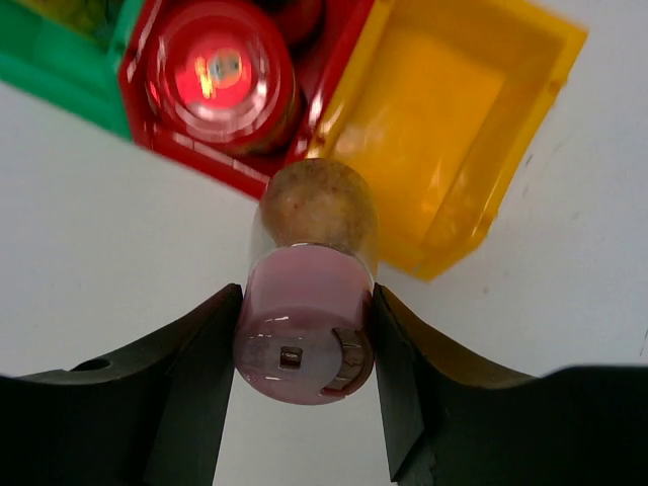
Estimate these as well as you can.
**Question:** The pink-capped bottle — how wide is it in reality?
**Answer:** 4.3 centimeters

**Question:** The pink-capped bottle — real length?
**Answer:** 9.5 centimeters

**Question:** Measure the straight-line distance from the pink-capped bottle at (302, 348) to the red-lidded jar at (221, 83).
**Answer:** 12.3 centimeters

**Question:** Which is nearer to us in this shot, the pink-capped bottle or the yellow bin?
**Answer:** The pink-capped bottle

